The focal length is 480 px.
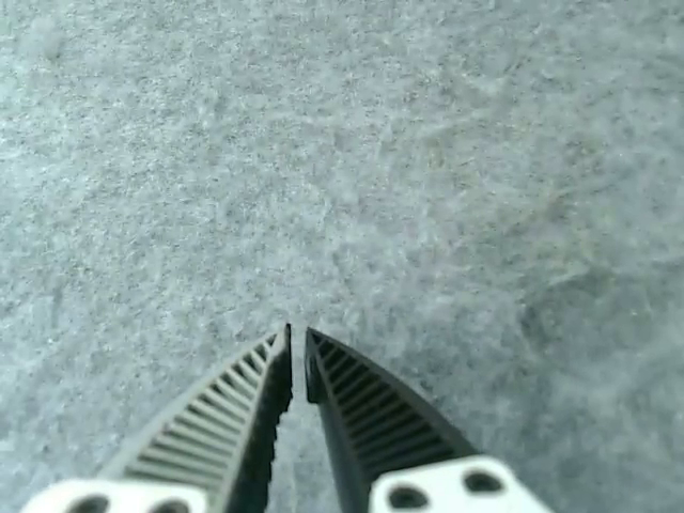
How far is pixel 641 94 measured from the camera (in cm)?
19.9

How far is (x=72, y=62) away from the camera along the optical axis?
252 millimetres

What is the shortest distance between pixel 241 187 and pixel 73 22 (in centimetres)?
15.8

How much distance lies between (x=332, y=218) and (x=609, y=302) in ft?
0.339

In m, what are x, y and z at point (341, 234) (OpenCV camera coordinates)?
(0.000, -0.009, 0.188)

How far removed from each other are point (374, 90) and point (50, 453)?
0.191 m

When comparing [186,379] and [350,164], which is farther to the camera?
[350,164]

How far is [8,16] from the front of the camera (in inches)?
10.92

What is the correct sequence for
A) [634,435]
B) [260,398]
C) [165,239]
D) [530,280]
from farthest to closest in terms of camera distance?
[165,239]
[530,280]
[634,435]
[260,398]

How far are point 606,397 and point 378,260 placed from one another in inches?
3.41

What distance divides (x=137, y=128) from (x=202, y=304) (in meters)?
0.098

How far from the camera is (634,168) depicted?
18.5 centimetres

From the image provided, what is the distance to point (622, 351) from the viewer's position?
158mm

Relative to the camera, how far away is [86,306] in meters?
0.189

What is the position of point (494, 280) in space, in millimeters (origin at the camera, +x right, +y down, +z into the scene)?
(55, 8, 173)

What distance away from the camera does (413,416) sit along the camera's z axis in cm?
9.5

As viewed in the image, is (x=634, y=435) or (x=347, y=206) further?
(x=347, y=206)

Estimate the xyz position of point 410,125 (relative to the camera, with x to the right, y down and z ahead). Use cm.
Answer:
(3.0, -5.7, 20.7)

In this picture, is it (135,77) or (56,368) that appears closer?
(56,368)

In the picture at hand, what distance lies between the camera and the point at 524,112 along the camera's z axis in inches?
7.97

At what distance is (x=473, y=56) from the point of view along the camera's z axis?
0.719 ft

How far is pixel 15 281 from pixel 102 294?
0.040m

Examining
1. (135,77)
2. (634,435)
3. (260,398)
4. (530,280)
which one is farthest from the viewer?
(135,77)
